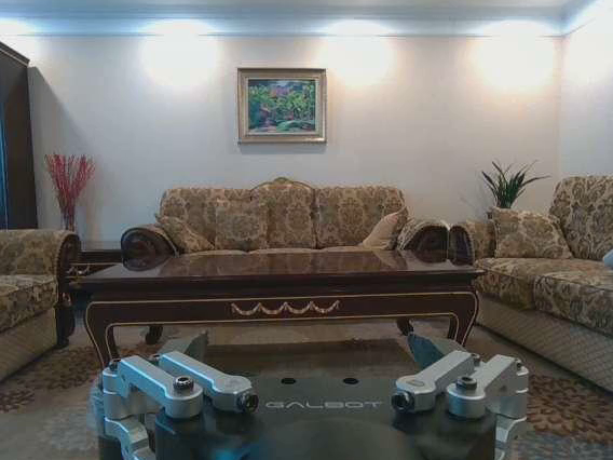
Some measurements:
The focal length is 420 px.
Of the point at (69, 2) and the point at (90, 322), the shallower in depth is the point at (90, 322).
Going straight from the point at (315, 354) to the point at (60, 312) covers 1.44 metres.
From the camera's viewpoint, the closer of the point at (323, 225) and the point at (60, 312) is the point at (60, 312).
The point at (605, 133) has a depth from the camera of 3.53 metres.
